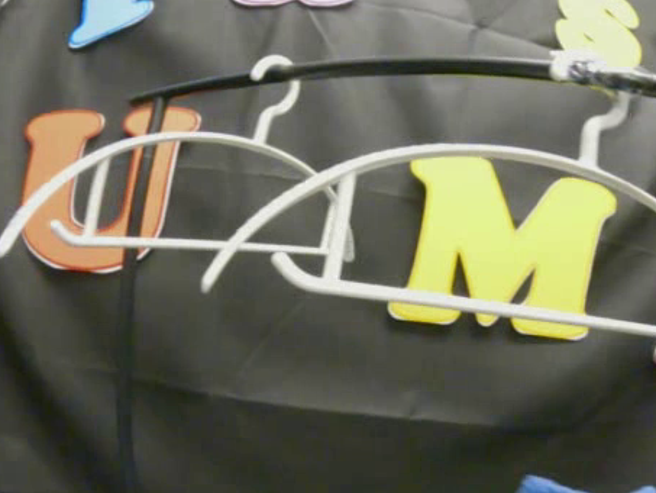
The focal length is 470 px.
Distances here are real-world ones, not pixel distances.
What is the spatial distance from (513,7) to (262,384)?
0.807 meters

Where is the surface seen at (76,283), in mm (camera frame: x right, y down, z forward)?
(-393, 44, 646)

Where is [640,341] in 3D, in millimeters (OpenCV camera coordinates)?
(509, 150, 615)

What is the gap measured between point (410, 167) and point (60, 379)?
66.9 centimetres

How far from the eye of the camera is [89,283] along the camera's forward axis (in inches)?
25.42

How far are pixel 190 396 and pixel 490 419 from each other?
0.449 metres

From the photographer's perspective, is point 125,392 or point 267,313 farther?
point 267,313

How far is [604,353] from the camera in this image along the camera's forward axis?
2.018ft

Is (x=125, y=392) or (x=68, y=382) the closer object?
(x=125, y=392)

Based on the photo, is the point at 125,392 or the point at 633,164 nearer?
the point at 125,392

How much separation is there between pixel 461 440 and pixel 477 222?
1.197 ft

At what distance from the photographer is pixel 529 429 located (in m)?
0.607

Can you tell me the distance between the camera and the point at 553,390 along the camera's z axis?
0.610m

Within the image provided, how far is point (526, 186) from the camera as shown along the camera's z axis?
64.1 centimetres

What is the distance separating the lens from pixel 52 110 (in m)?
0.655

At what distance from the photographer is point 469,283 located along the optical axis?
24.88 inches

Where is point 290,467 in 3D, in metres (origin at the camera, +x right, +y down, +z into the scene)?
(-0.062, 0.365, 0.608)

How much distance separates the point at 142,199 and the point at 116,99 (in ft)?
1.048

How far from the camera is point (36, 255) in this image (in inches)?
25.49

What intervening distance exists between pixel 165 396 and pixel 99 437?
0.189 meters

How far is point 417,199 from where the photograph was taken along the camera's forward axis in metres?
0.650
